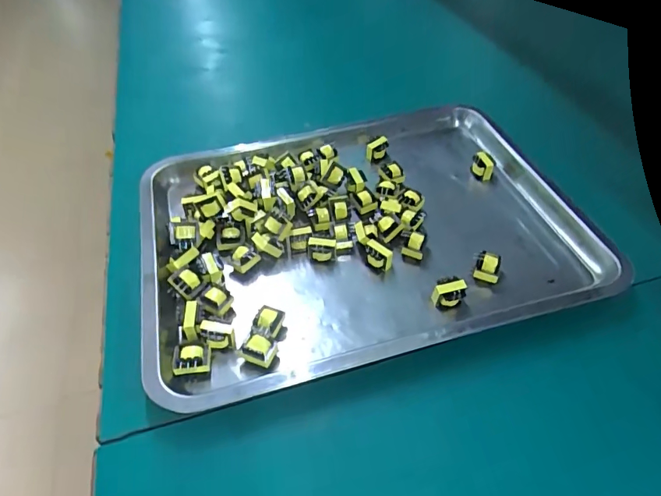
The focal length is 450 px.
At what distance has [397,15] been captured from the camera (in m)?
0.751

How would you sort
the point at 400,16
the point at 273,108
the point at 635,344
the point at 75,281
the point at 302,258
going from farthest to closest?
1. the point at 75,281
2. the point at 273,108
3. the point at 400,16
4. the point at 302,258
5. the point at 635,344

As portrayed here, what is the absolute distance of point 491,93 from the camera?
99.2 cm

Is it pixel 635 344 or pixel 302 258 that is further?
pixel 302 258

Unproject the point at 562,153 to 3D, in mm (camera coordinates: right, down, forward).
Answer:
(518, -211, 996)

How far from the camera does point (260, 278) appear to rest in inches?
16.01

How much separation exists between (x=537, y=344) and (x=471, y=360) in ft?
0.168

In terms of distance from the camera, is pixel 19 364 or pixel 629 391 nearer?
pixel 629 391

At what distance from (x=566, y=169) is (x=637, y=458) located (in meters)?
0.850

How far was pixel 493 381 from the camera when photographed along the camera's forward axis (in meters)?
0.325

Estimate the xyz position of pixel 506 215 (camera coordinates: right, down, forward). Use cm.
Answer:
(17.1, -3.1, 43.4)

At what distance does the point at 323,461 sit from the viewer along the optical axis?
30.9cm

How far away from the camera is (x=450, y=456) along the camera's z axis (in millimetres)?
321

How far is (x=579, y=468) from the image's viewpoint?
0.318 meters

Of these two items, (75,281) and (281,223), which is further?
(75,281)

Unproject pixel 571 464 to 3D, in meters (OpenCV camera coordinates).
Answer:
(0.173, 0.155, 0.320)

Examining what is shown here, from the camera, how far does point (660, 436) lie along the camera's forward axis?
1.014ft

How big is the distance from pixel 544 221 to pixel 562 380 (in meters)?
0.161

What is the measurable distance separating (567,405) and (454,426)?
0.084m

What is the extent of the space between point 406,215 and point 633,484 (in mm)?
260

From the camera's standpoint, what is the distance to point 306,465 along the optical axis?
0.307 metres

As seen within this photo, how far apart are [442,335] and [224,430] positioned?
16.7 cm

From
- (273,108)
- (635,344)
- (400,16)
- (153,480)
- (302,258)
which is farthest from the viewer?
(273,108)
